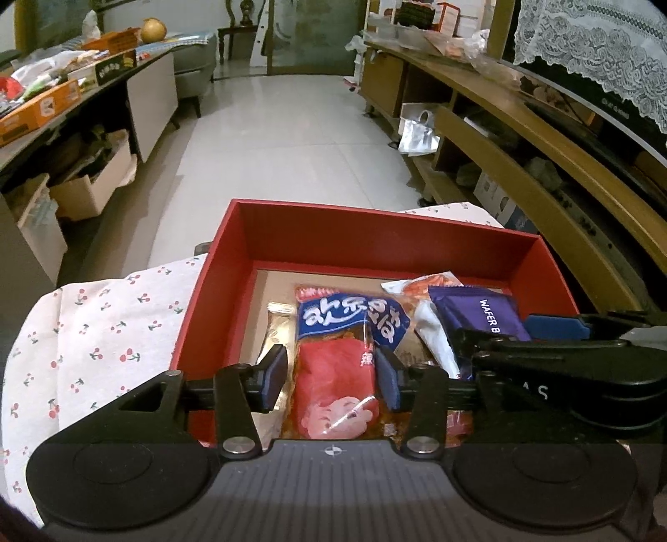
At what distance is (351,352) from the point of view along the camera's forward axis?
147 mm

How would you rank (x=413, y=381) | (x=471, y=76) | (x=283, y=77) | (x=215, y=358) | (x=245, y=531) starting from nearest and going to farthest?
(x=245, y=531)
(x=413, y=381)
(x=215, y=358)
(x=471, y=76)
(x=283, y=77)

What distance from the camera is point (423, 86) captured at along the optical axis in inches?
36.04

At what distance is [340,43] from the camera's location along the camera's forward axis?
195.5 centimetres

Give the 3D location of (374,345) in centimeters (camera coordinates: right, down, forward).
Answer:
(2.2, 3.4, 16.0)

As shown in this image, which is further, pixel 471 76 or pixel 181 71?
pixel 181 71

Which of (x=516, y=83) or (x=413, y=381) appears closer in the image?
(x=413, y=381)

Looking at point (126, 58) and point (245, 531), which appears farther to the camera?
point (126, 58)

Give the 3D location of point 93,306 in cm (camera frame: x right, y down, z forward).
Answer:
(-22.4, 2.4, 22.8)

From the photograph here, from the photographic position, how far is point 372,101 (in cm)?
119.6

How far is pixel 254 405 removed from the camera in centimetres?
9.9

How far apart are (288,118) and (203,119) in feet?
1.40

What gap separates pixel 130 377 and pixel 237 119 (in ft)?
4.56

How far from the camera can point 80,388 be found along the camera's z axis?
18.0cm

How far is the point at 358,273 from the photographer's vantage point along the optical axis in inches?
11.30

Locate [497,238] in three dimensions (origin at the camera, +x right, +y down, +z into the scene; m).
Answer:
(0.151, -0.039, 0.256)

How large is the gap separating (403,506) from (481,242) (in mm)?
262

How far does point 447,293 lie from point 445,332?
31mm

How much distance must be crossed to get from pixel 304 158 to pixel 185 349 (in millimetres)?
992

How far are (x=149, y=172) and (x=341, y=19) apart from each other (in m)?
2.01

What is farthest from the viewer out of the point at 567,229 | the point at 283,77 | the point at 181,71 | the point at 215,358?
the point at 283,77

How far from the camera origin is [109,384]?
0.623 feet

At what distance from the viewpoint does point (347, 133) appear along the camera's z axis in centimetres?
121.9
